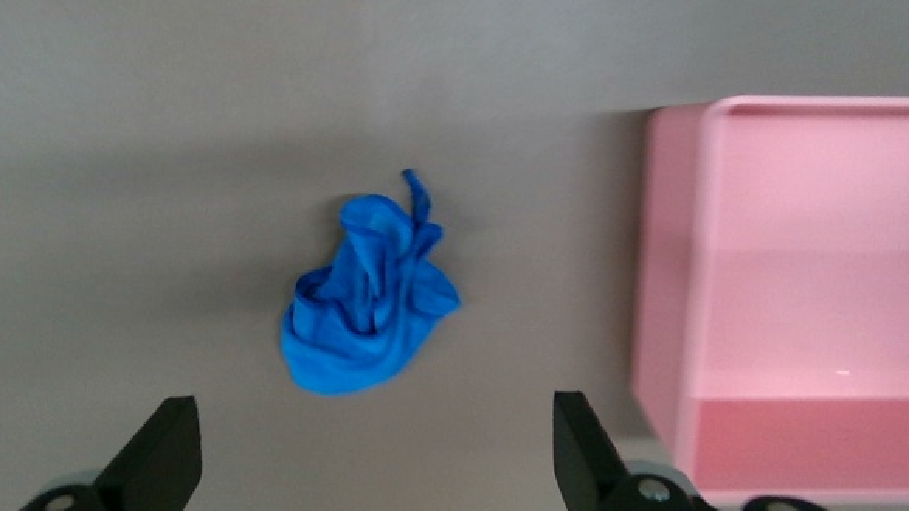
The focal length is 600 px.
Is the blue cloth located at (362, 311) right of the gripper or left of it?
Answer:
I'm going with left.
How far to the side of the end effector does the pink bin located at (773, 347) lie?
Answer:
Something like 27.7 centimeters to the right.
Determine if the end effector, advanced 11 centimeters along its pointing direction, would still be short of the pink bin located at (773, 347). Return a boolean.
Answer:
true
